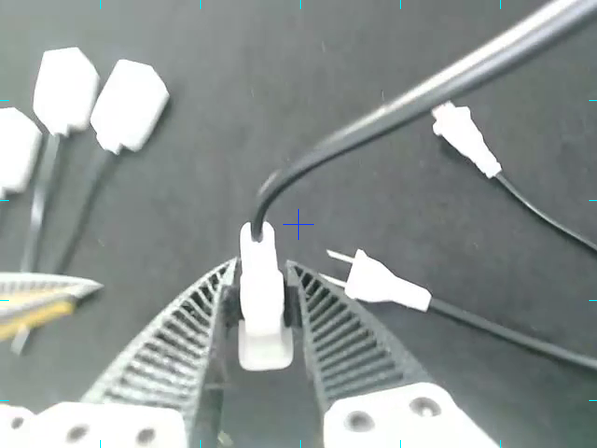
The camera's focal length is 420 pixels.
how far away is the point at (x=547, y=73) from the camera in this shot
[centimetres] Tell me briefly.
The camera is 24.1 centimetres from the point at (x=547, y=73).
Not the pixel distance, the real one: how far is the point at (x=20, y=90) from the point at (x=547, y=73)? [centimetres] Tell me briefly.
About 37.6 centimetres.
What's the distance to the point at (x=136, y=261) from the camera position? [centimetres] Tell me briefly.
Close to 24.7 centimetres.
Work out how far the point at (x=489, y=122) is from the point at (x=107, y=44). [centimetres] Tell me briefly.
It's about 28.7 centimetres.
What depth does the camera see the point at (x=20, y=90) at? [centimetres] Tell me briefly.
Maybe 33.8 centimetres.
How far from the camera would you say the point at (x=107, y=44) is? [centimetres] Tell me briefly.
Its depth is about 33.7 centimetres.
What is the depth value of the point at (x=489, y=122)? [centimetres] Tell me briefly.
Somewhere near 23.7 centimetres.
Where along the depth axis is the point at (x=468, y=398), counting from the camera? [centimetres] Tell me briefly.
The point at (x=468, y=398) sits about 18.4 centimetres away.
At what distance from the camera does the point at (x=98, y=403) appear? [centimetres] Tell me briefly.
The point at (x=98, y=403) sits about 7.9 centimetres away.
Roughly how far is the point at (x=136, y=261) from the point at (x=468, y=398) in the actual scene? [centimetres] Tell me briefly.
Straight line: 18.6 centimetres.
